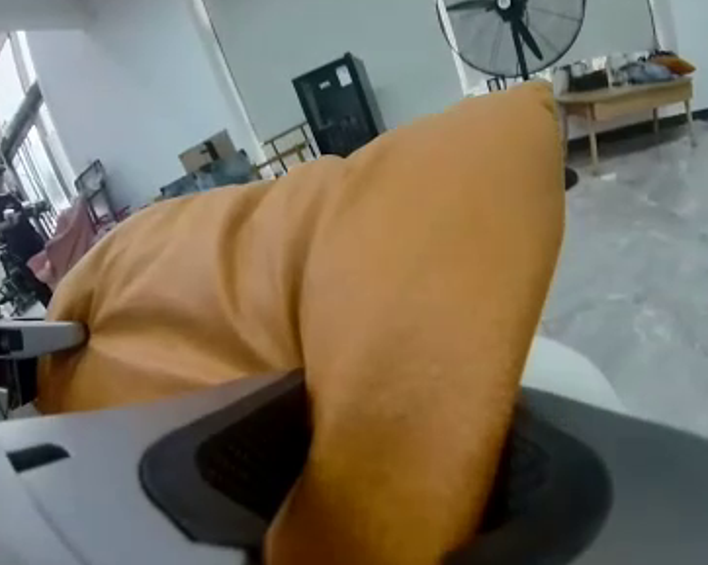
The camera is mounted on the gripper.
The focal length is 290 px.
Prompt: Depth to point x=133, y=122, please. Use feet. Round it.
Response: Estimated at 7 feet.

Prompt: Depth to point x=347, y=8, please. Use feet. Round it.
Response: Estimated at 5 feet.

Prompt: Depth to point x=626, y=190, please. Use feet. Round it.
Response: Estimated at 4 feet.

